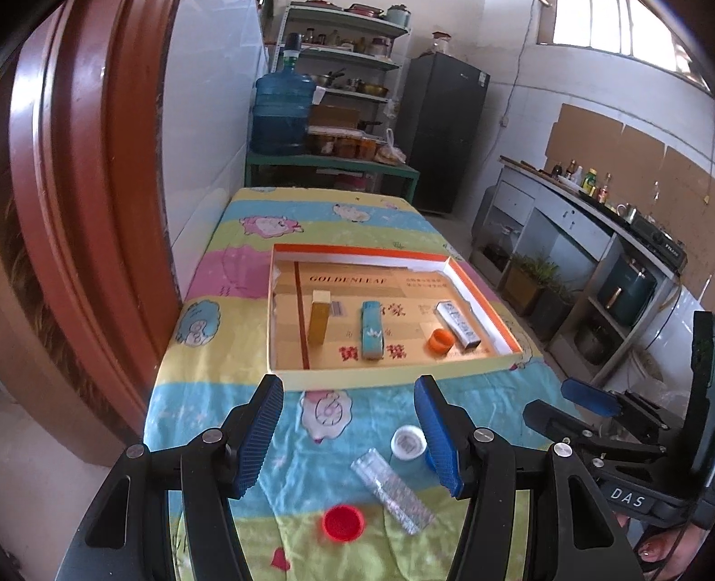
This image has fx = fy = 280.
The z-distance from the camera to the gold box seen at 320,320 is 28.1 centimetres.
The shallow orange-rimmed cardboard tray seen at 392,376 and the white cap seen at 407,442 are 6.7 centimetres apart.
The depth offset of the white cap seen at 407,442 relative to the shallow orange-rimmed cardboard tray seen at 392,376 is -4.3 centimetres.
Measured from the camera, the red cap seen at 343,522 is 15.4 centimetres away.
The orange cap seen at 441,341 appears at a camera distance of 33.6 centimetres.
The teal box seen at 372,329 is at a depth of 31.7 centimetres.
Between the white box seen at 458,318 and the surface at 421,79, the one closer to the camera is the white box seen at 458,318.
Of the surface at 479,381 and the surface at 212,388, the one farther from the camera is the surface at 479,381.
